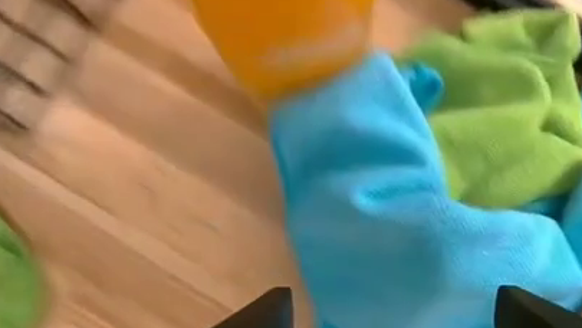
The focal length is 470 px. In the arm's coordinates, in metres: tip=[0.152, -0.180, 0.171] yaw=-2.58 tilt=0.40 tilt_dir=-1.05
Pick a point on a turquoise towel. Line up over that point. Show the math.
Turquoise towel: pixel (410, 255)
Spot straight below the gripper: (375, 273)
Error right in the image ~ 0.014 m
Error up in the image ~ 0.010 m
Image right, in the arm's axes = (cos(yaw), sin(yaw)) = (cos(-2.58), sin(-2.58)) = (-0.846, -0.533)
Image up, in the arm's axes = (-sin(yaw), cos(yaw)) = (0.533, -0.846)
Move = error right * image right + error up * image up = 0.014 * (-0.846, -0.533) + 0.010 * (0.533, -0.846) = (-0.007, -0.016) m
Goal = tip + move = (0.152, -0.180) + (-0.007, -0.016) = (0.145, -0.196) m
Distance to move = sqrt((-0.007)**2 + (-0.016)**2) = 0.017 m
Lined up before moving (within 0.02 m)? 0.017 < 0.02, so yes
